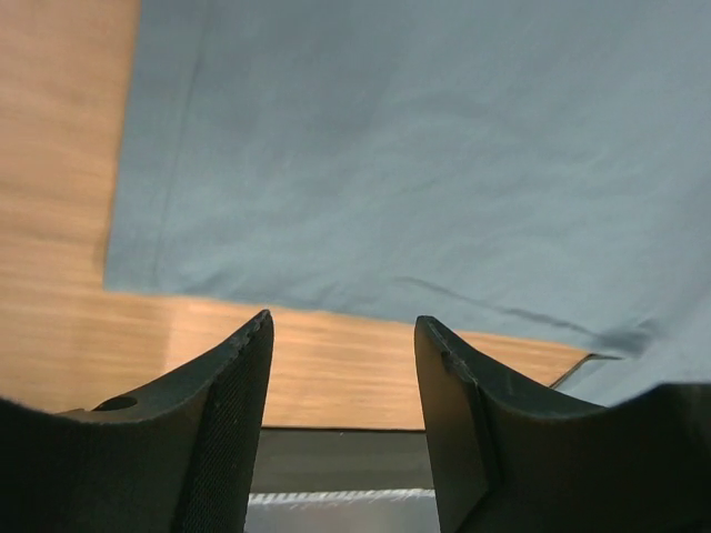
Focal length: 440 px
point (327, 344) depth value - 0.293 m
the shirt seen at (444, 154) distance from point (414, 315) - 0.117 m
sensor-to-point (504, 271) distance - 0.284 m
